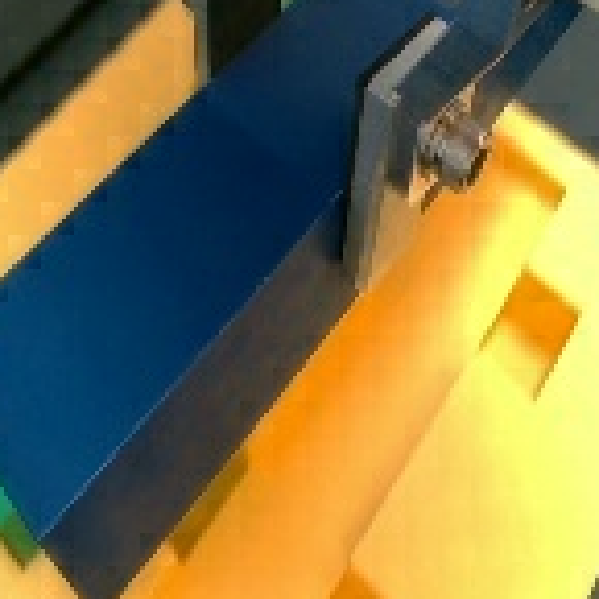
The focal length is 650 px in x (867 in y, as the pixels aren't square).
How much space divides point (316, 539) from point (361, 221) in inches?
4.15

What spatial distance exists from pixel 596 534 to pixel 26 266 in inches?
6.77

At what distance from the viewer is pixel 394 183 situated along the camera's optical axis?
115mm

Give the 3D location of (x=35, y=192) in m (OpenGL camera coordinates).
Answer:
(-0.101, 0.031, -0.241)

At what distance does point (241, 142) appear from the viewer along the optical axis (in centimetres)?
12.9

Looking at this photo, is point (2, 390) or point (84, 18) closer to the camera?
point (2, 390)

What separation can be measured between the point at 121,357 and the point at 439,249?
0.16 metres

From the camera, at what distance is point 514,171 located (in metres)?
0.26

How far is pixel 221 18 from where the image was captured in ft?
0.44

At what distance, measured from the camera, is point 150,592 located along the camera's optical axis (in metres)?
0.19

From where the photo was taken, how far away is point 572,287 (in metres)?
0.23

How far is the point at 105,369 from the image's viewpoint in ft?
0.35

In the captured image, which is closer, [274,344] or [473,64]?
[473,64]

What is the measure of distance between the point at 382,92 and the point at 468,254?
0.472ft

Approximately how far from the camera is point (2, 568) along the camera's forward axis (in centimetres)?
18.9

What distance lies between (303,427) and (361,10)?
106mm

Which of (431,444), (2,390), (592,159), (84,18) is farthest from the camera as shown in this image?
(84,18)

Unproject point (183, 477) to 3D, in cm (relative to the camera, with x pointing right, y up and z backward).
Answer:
(-2.2, -2.5, -12.2)

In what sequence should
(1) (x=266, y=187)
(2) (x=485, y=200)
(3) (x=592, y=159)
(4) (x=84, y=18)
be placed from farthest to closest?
(4) (x=84, y=18)
(3) (x=592, y=159)
(2) (x=485, y=200)
(1) (x=266, y=187)

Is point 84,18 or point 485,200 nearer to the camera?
point 485,200

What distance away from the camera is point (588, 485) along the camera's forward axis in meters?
0.20

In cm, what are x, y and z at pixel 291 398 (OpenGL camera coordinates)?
(-0.3, -2.5, -21.8)

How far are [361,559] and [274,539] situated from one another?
27 mm
